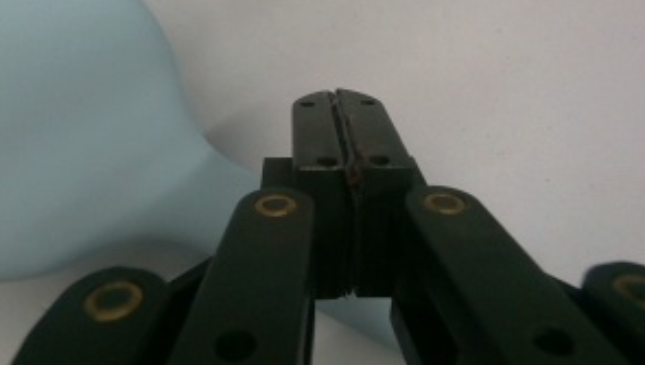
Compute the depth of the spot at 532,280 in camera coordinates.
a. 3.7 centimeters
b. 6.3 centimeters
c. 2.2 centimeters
b

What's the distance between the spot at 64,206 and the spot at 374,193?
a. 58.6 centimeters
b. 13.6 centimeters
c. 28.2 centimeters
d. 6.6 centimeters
d

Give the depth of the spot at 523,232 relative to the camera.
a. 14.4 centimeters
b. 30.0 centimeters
a

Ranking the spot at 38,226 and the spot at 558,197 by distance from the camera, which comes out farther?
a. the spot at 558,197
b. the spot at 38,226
a

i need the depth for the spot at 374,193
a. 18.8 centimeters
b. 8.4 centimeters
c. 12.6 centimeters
b

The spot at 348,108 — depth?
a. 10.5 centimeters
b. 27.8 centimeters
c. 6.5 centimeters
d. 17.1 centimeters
a

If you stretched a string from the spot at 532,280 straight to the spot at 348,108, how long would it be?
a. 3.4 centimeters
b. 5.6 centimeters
b

